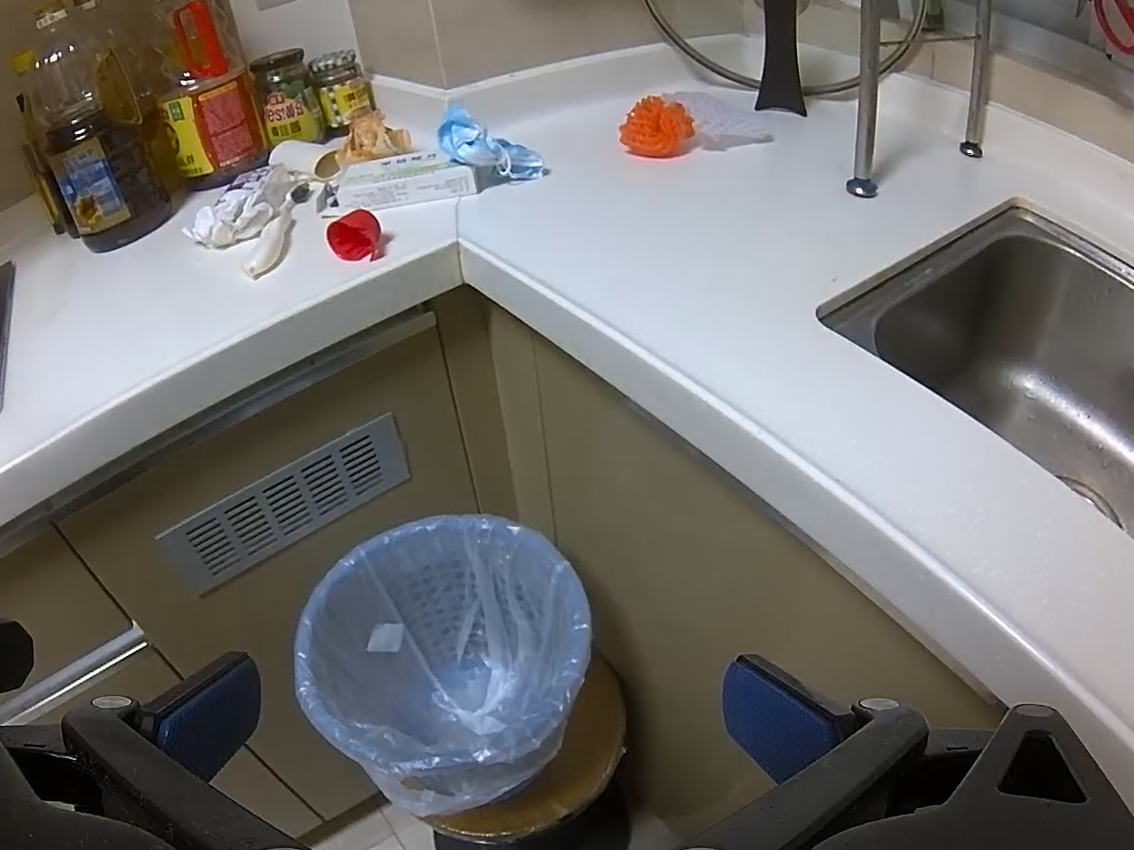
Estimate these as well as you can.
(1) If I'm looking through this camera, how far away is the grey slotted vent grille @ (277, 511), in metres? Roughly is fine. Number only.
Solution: 0.60
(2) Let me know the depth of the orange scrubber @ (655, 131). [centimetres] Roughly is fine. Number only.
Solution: 58
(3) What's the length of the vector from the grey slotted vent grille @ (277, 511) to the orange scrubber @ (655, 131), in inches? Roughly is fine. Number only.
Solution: 19
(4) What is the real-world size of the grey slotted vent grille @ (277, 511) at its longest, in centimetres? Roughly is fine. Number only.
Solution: 23
